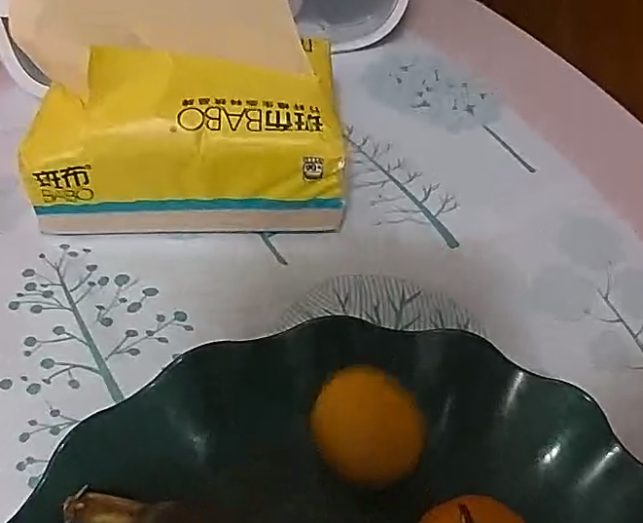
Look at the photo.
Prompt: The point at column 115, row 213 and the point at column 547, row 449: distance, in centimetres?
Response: It's about 19 cm.

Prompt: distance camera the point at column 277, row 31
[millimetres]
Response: Roughly 264 mm from the viewpoint.

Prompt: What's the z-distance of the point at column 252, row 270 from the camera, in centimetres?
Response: Depth: 25 cm.

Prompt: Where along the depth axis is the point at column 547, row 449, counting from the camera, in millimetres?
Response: Its depth is about 186 mm.

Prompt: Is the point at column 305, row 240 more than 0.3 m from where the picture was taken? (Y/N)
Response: N.

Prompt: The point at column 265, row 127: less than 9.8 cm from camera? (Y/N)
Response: N.

